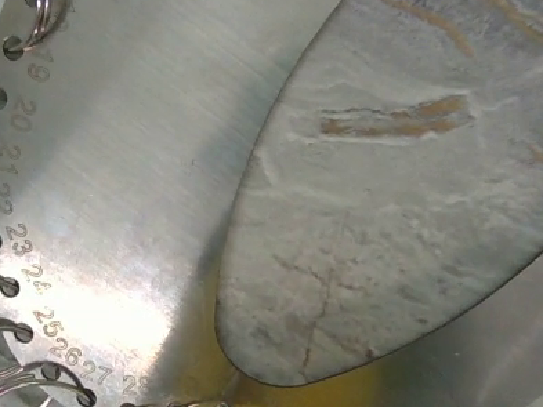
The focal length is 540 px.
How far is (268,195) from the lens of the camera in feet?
0.319

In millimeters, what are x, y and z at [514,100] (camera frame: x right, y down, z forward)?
(39, -16, 91)

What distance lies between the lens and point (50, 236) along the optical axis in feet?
0.338

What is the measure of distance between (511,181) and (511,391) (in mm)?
38

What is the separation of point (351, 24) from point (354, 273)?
43 mm

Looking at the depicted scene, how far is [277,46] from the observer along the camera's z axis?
93 mm

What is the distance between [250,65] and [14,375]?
81mm

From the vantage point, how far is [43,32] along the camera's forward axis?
0.096 m

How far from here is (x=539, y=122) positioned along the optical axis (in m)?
0.091

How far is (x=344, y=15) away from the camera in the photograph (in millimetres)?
91

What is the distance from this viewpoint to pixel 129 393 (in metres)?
0.107

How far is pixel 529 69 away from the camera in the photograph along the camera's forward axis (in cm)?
9.0

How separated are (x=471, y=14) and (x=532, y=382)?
2.52 inches

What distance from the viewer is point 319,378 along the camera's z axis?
0.102m

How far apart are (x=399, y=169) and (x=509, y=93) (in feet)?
0.067

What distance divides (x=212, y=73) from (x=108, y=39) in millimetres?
20

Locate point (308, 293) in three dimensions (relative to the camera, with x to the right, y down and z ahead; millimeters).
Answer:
(7, 17, 100)

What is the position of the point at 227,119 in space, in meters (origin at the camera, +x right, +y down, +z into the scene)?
(-0.008, -0.015, 0.096)
